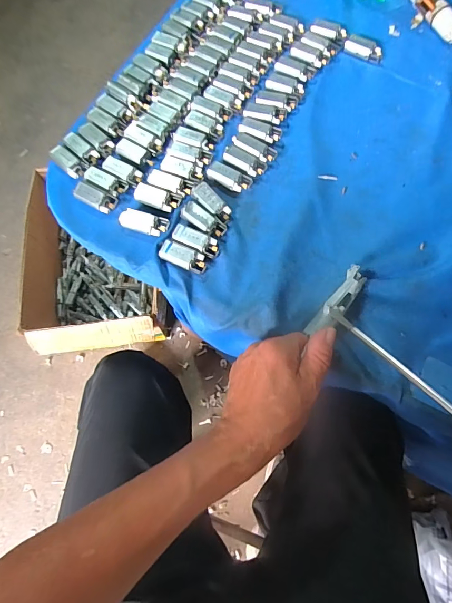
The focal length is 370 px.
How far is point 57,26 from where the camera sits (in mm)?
1465

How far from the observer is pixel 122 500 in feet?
0.844

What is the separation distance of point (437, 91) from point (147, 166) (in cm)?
34.6

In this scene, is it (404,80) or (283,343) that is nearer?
(283,343)

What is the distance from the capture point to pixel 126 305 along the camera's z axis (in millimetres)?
1000

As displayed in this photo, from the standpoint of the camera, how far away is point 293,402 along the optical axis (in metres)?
0.283

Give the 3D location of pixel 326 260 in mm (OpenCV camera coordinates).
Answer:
(99, -40, 367)

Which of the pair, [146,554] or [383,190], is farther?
[383,190]

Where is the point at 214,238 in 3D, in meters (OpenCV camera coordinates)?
(-0.012, -0.062, 0.369)

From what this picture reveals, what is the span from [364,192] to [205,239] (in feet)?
0.579

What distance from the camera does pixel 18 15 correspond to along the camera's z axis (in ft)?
4.610

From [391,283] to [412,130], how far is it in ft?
0.636

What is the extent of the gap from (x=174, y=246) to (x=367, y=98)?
292mm

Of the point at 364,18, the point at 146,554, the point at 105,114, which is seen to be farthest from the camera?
the point at 364,18

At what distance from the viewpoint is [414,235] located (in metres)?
0.371

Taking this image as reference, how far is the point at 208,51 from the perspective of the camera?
0.450 metres

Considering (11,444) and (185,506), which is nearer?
(185,506)

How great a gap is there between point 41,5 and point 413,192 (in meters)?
1.695

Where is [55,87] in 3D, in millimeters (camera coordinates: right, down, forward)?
(-615, -769, 1345)

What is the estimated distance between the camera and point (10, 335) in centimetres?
102.2

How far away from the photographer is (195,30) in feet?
1.520

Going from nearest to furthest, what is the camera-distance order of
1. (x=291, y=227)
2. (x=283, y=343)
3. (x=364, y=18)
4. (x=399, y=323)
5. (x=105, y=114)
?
(x=283, y=343)
(x=399, y=323)
(x=291, y=227)
(x=105, y=114)
(x=364, y=18)

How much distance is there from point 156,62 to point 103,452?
1.501 feet
